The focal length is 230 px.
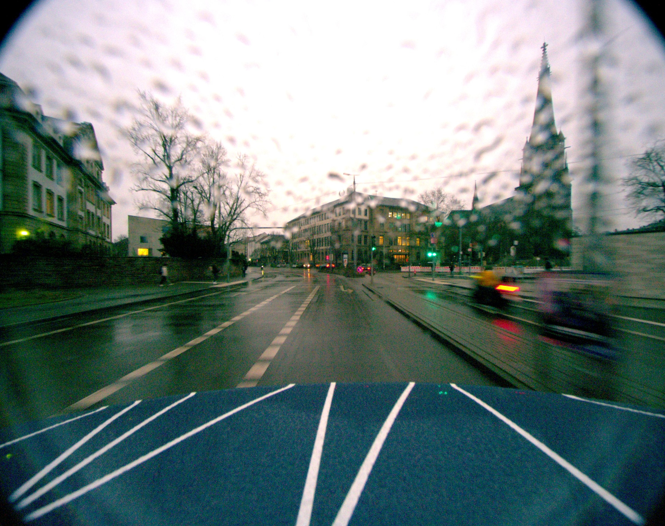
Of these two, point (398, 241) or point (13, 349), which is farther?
point (398, 241)

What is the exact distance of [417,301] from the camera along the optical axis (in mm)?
9235

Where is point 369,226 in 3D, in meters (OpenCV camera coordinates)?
(10.93, -11.95, 72.29)

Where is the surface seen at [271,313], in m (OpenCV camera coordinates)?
(-2.23, 1.70, 8.29)

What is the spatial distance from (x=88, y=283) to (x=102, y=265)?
146 centimetres

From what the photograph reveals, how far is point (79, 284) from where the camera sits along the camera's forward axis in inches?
635

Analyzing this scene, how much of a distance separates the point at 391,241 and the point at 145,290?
220 ft

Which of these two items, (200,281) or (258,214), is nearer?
(200,281)

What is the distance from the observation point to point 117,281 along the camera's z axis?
17869 millimetres

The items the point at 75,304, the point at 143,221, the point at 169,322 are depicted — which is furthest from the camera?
the point at 143,221

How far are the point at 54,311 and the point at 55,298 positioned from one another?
3975mm

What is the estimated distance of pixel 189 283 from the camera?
21.0m

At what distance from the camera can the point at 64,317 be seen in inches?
312

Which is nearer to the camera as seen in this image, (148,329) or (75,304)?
(148,329)

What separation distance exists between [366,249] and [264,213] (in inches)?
1868

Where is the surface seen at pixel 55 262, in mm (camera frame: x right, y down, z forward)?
(-18158, -220, 15211)

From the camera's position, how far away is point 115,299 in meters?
11.7

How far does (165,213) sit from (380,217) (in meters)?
56.3

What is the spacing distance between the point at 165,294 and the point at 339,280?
14.6m

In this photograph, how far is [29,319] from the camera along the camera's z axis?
7.62 m

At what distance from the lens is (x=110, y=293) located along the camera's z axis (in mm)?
13671

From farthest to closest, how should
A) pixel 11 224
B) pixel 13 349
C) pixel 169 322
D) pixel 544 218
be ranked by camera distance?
pixel 544 218 > pixel 11 224 > pixel 169 322 > pixel 13 349

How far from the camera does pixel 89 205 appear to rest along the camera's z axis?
119 ft
